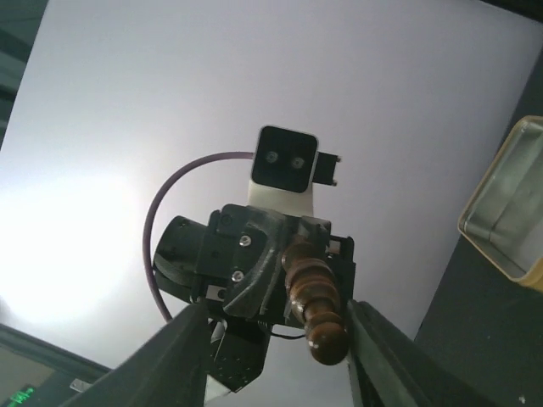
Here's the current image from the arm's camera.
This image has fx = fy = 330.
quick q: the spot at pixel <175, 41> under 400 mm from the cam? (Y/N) N
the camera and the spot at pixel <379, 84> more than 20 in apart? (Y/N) Y
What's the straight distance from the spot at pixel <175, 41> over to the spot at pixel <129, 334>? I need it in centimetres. The distance of the spot at pixel <175, 41> from the spot at pixel <129, 334> is about 62.9 cm.
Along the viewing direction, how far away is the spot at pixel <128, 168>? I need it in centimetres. The distance from the camera to the spot at pixel <128, 168> is 69.5 cm.
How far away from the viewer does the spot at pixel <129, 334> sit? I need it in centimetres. The range from the camera to the spot at pixel <129, 334> is 71.7 cm.
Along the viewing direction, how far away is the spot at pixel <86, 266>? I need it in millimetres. In this image, the depth of the spot at pixel <86, 266> is roughly 712 mm.
